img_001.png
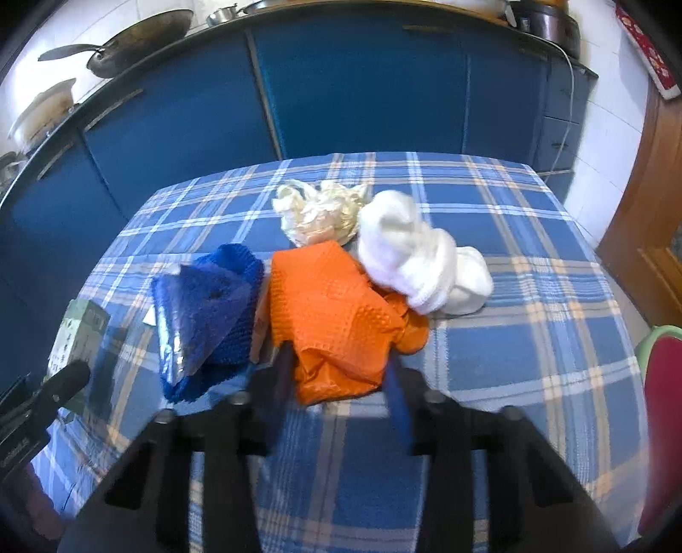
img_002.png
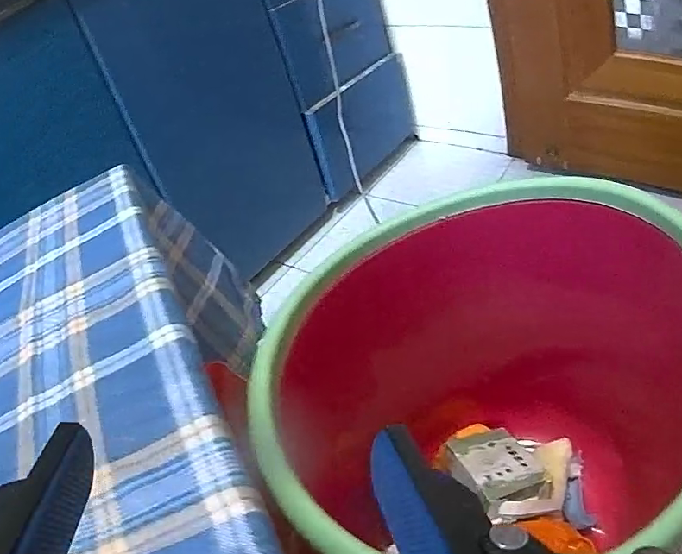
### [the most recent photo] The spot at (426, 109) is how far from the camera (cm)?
About 140.6 cm.

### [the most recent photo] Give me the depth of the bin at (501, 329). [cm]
Estimated at 37.9 cm.

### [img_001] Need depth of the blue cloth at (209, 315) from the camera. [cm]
The blue cloth at (209, 315) sits about 10.1 cm away.

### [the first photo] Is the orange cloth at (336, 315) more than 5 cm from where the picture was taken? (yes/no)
Yes

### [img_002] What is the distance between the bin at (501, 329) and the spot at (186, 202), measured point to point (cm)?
I'd say 70.4 cm.

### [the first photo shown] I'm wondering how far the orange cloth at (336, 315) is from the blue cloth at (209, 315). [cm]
About 5.5 cm.

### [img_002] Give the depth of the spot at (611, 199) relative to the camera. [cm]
27.7 cm, roughly.

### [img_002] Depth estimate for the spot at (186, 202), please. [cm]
Depth: 93.3 cm.

